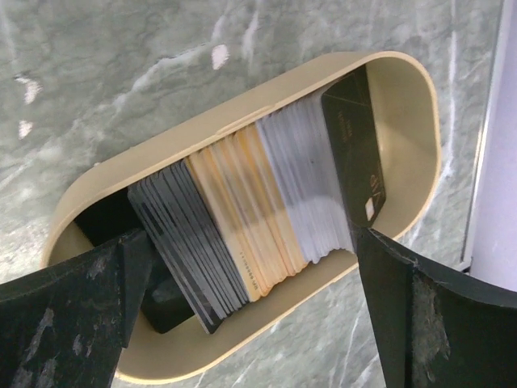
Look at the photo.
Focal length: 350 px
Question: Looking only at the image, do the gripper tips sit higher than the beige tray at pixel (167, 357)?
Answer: Yes.

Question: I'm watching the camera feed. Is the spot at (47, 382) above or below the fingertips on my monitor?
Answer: Below.

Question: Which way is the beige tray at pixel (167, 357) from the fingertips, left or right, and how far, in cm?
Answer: Left: 4.2 cm.

